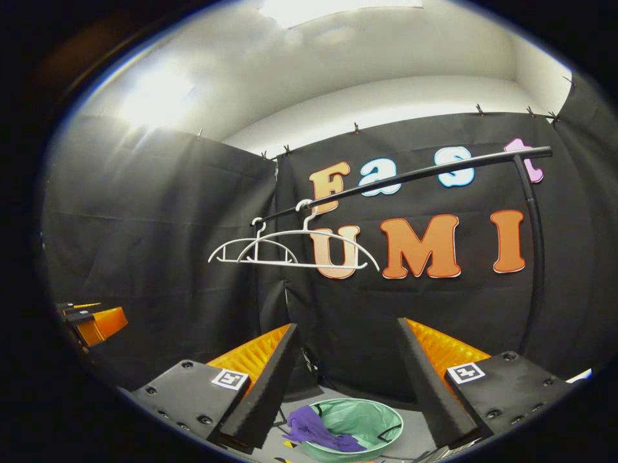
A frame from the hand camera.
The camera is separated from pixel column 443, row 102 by 119.7 cm.
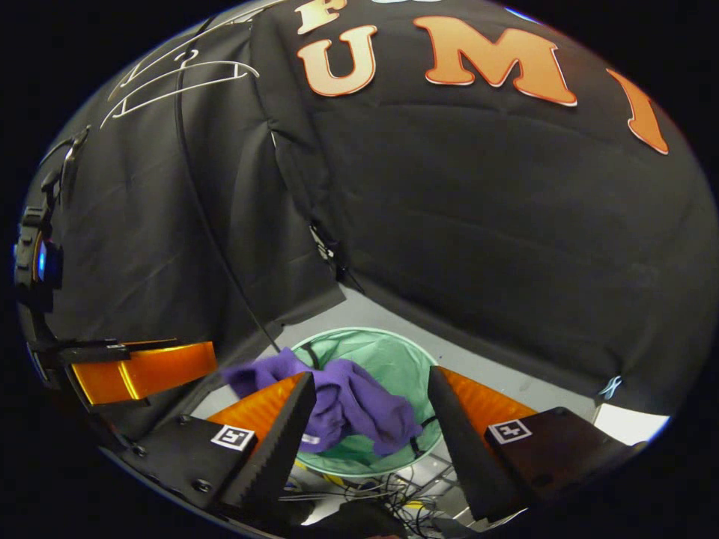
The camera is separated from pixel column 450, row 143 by 51.7 cm.
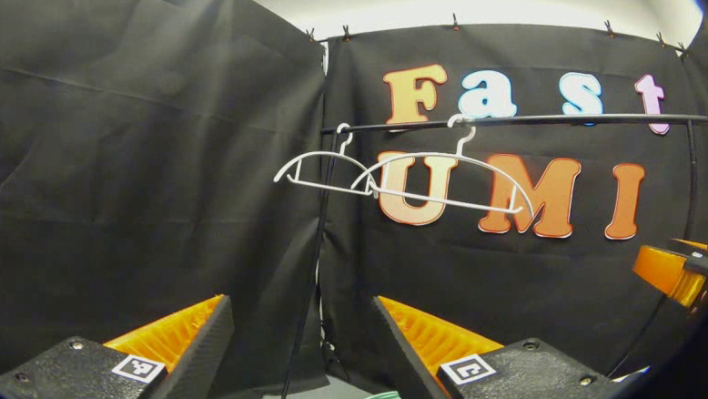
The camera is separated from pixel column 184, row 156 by 72.1 cm.
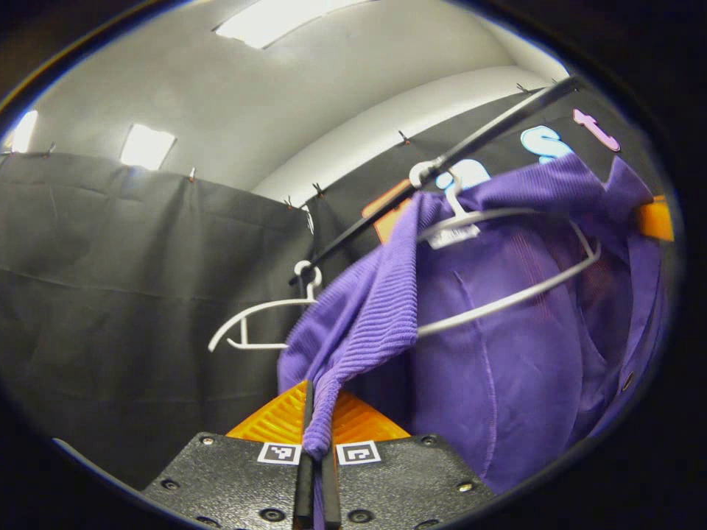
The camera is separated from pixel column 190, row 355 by 49.7 cm.
